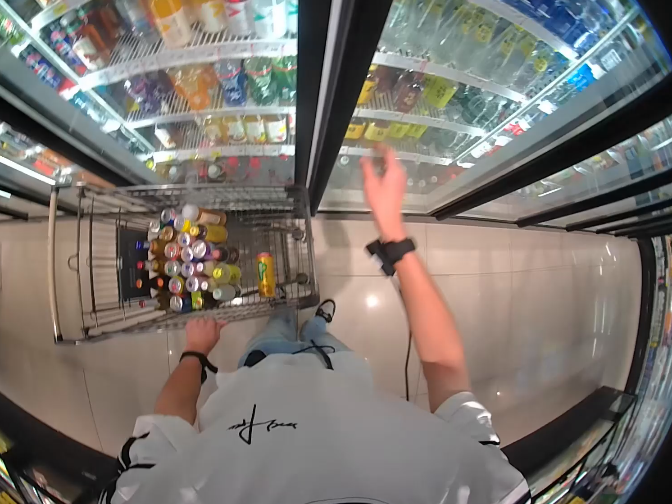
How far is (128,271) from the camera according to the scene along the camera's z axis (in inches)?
29.15

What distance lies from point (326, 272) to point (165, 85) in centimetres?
120.5

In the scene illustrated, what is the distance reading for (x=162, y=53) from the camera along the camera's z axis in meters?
0.41

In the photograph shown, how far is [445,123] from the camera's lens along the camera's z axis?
80.0 centimetres

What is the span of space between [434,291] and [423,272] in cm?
3.5

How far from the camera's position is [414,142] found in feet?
3.38

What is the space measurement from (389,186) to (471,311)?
1.55 meters

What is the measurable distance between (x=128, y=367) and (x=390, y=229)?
1.76 m

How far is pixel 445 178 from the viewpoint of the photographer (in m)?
1.19

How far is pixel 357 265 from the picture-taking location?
60.01 inches

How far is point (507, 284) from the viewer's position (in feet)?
5.53

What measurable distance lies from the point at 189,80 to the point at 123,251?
61.7 centimetres

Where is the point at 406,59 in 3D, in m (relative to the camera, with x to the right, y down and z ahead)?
(0.182, -0.434, 0.511)

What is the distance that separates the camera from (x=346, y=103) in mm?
419

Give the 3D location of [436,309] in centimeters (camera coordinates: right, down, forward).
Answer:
(15.7, 8.8, 40.1)

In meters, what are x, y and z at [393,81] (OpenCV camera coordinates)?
(0.197, -0.509, 0.713)

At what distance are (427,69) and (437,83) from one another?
0.625 feet

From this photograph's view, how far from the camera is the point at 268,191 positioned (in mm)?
1526
